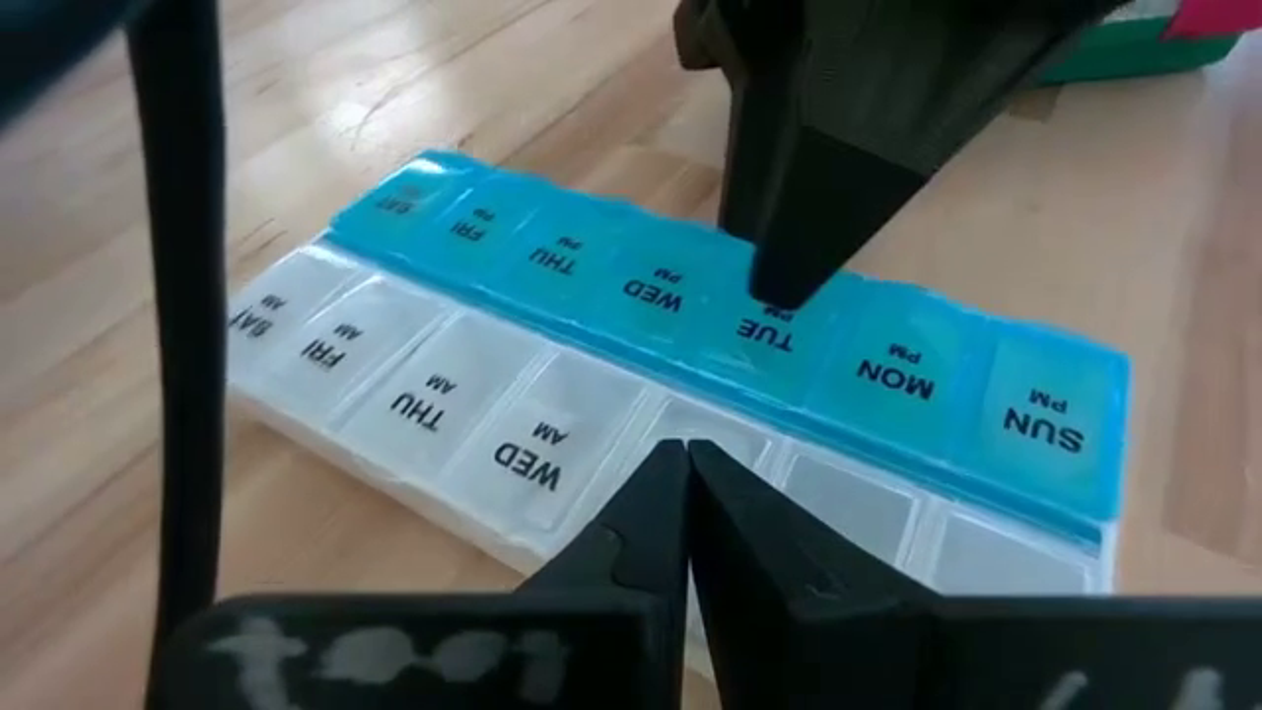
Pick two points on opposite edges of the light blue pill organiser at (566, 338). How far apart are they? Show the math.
Actual size ≈ 20.8 cm
Edge pixels: (246, 291), (1112, 540)
Apparent size = √((1112 - 246)² + (540 - 291)²) = 901 px
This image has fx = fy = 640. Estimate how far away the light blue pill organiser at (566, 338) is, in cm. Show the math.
Distance = focal length × actual size / apparent size = 640 × 20.8 / 901 = 14.8 cm
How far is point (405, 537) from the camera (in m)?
0.14
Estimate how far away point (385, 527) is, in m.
0.14
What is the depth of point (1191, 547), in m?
0.12
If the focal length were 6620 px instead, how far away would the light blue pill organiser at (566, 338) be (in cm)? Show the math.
Distance = focal length × actual size / apparent size = 6620 × 20.8 / 901 = 152.8 cm
